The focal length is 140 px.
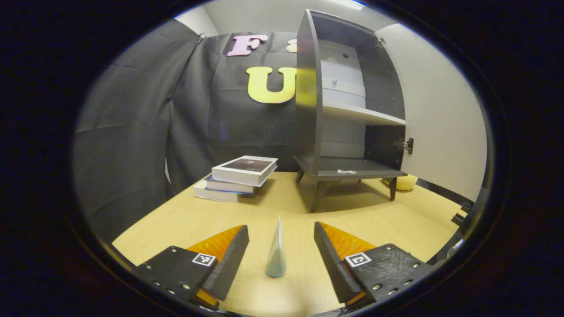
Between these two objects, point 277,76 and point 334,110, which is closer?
point 334,110

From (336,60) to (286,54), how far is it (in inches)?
15.71

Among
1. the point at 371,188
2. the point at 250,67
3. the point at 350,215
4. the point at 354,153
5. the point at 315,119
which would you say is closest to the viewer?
the point at 315,119

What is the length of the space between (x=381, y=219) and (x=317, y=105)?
1.385 feet

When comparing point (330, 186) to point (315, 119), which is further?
point (330, 186)

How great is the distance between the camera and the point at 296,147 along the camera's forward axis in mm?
583

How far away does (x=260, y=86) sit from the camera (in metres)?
0.738

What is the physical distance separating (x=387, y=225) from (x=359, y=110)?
39.0cm

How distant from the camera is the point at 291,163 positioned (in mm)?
837

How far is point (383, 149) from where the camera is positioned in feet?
1.613

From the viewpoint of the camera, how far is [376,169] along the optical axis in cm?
41.0

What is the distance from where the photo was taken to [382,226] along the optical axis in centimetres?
28.0

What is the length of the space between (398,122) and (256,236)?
0.584 meters

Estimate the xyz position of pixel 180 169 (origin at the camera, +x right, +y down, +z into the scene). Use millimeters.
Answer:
(-643, 63, 735)

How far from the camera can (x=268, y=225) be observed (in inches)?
12.90

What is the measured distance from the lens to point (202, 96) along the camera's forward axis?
68.4cm

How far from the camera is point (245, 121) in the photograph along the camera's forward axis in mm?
763

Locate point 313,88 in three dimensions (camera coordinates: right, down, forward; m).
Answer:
(0.087, -0.217, 0.322)

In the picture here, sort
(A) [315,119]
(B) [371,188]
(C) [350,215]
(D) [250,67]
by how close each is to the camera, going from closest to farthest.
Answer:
(A) [315,119] < (C) [350,215] < (B) [371,188] < (D) [250,67]

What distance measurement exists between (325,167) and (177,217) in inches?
18.98

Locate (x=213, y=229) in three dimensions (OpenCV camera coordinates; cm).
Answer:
(-16.8, 19.5, 28.4)

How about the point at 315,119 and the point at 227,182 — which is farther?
the point at 227,182

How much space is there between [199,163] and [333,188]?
0.761 metres
